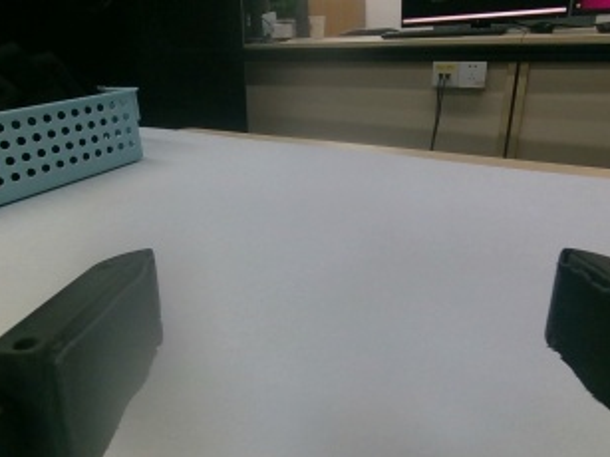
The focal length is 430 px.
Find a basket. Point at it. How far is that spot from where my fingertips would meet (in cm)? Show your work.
Where the fingertips would meet: pixel (349, 263), depth ≈ 11.2 cm
Basket: pixel (16, 161), depth ≈ 40.8 cm
Forward = object depth − fingertip depth = 40.8 − 11.2 = 29.6 cm
Right of the fingertips ≈ -29.3 cm
Down from the fingertips ≈ -7.9 cm
Straight-line distance = √(forward² + right² + down²) = √(29.6² + (-29.3)² + (-7.9)²) = 42.4 cm
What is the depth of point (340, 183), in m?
0.418
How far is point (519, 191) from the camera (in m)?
0.378
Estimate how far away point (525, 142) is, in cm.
140.0
